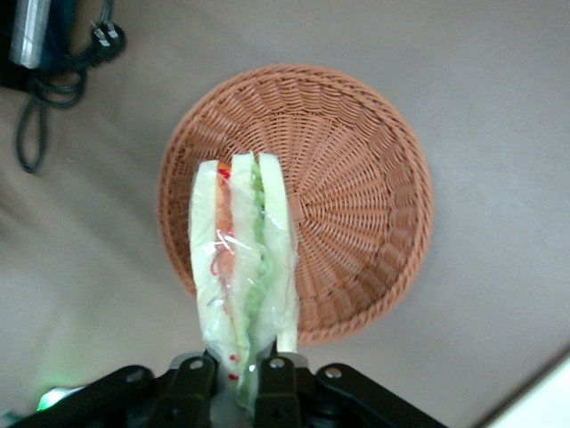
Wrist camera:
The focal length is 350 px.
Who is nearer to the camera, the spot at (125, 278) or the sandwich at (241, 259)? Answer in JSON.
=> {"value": "sandwich at (241, 259)"}
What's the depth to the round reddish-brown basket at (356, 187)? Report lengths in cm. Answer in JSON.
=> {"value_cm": 37.9}
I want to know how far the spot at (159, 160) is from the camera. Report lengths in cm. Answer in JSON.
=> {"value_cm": 43.5}
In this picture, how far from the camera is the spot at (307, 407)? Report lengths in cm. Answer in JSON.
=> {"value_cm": 10.6}
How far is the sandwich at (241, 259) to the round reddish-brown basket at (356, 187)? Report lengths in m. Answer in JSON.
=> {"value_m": 0.273}
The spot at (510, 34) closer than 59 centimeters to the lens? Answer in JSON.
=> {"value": true}
